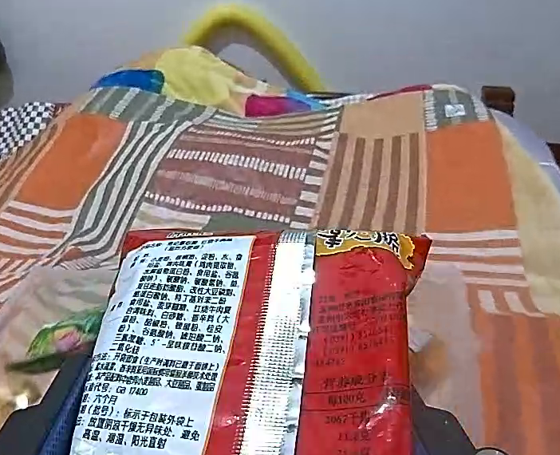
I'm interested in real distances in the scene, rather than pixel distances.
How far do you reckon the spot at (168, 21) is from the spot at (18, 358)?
Best guess: 143.2 centimeters.

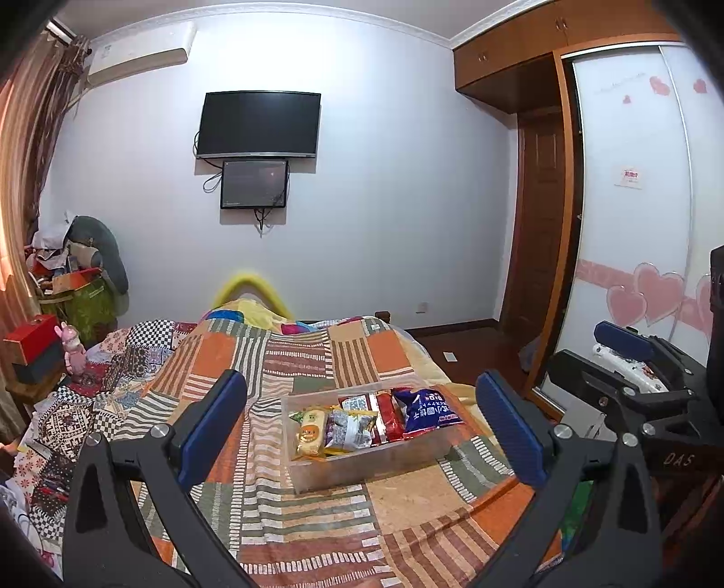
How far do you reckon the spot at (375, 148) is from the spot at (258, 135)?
Best guess: 74.4 centimeters.

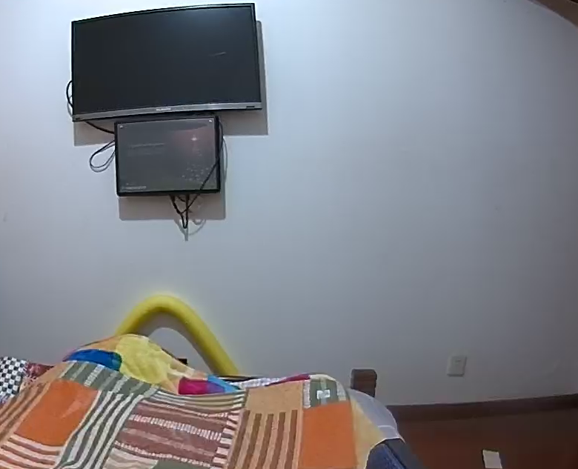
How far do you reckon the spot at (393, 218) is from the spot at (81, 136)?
Best guess: 124.5 centimeters.

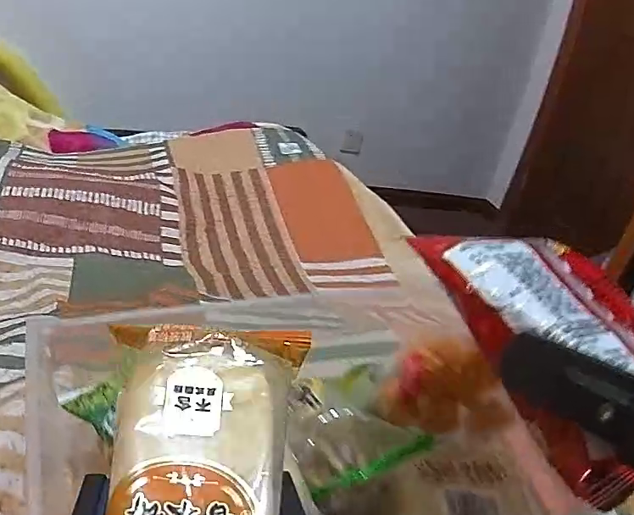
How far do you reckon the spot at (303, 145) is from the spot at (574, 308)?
Best guess: 58.9 centimeters.

